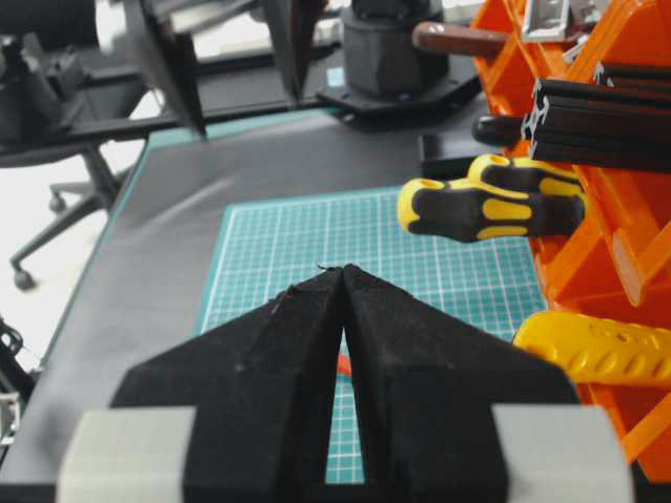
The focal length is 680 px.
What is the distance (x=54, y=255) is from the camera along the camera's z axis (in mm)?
1889

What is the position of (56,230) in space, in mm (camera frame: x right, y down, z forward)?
(-748, -56, 1830)

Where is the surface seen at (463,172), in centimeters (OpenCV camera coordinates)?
(11.8, -7.3, 63.1)

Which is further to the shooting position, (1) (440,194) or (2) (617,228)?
(1) (440,194)

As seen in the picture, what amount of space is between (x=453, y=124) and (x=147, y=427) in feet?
2.221

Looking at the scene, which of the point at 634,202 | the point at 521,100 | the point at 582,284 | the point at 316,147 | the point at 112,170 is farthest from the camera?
the point at 112,170

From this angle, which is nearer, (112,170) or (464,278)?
(464,278)

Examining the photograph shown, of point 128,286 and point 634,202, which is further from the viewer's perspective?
point 128,286

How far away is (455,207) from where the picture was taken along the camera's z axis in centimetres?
32.0

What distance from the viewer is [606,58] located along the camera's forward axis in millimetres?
233

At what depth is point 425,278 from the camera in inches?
21.31

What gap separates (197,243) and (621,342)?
1.428ft

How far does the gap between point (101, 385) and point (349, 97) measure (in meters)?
0.410

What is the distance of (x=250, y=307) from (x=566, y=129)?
0.377m

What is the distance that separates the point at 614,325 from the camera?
0.271 meters

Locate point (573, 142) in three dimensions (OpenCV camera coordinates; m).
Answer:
(0.072, -0.033, 0.207)

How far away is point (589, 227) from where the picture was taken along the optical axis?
293mm

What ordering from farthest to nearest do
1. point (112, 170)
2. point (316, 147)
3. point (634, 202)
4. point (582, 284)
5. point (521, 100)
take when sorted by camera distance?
1. point (112, 170)
2. point (316, 147)
3. point (521, 100)
4. point (582, 284)
5. point (634, 202)

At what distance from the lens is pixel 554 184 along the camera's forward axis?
34.1 centimetres

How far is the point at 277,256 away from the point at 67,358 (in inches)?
7.39

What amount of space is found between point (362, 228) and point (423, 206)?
28.1cm

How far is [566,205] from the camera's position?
327mm

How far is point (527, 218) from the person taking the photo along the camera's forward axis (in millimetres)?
326
